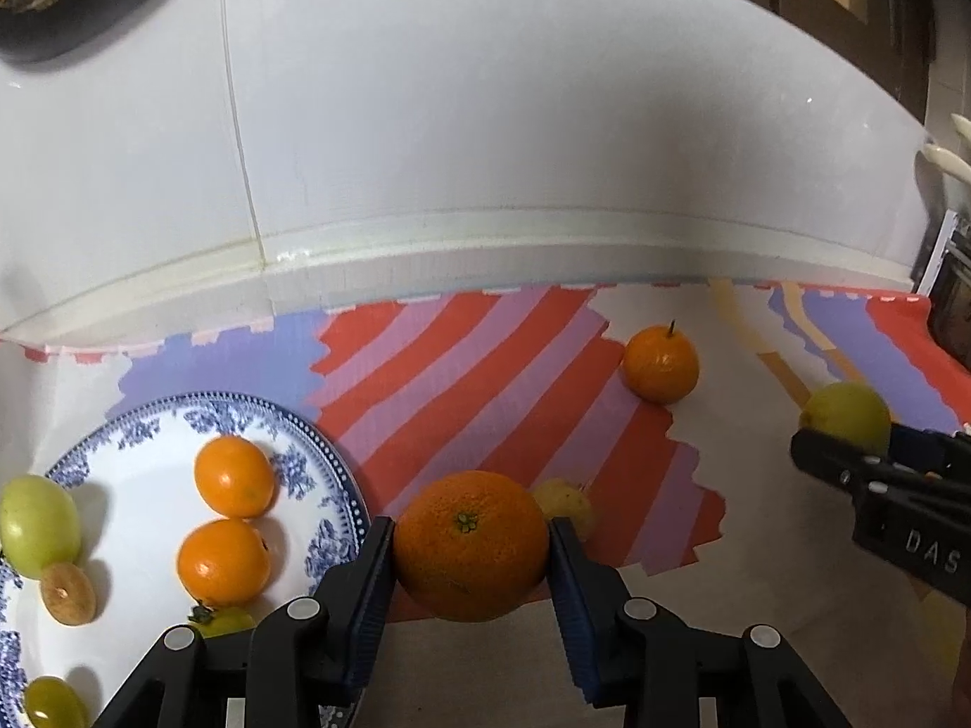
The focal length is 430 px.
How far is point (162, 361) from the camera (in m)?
0.232
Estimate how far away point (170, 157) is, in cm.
17.5
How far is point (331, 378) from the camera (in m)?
0.224
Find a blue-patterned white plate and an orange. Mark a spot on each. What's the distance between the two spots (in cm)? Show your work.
Blue-patterned white plate: at (129, 478), depth ≈ 16.8 cm
Orange: at (469, 541), depth ≈ 9.5 cm
Difference in the image plane ≈ 17.2 cm
Depth difference = 16.8 - 9.5 = 7.3 cm
Straight-line distance = √(difference in the image plane² + depth difference²) = √(17.2² + 7.3²) = 18.7 cm
